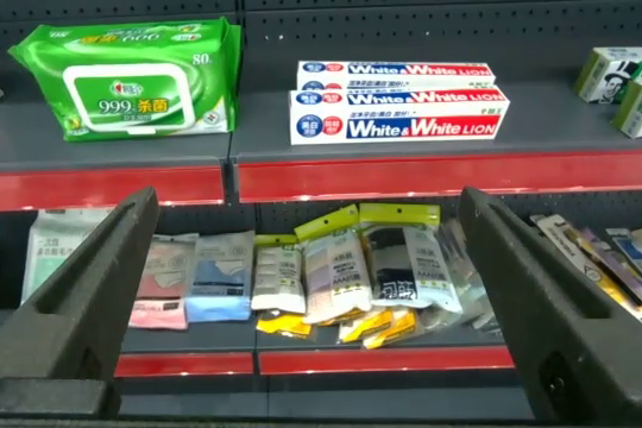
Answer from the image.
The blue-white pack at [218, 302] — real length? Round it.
18cm.

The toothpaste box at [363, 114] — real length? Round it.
22cm.

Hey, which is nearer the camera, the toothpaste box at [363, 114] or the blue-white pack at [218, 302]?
The toothpaste box.

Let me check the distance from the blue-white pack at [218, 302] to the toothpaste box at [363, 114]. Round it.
49cm.

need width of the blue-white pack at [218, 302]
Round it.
11cm.

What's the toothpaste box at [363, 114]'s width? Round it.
5cm.

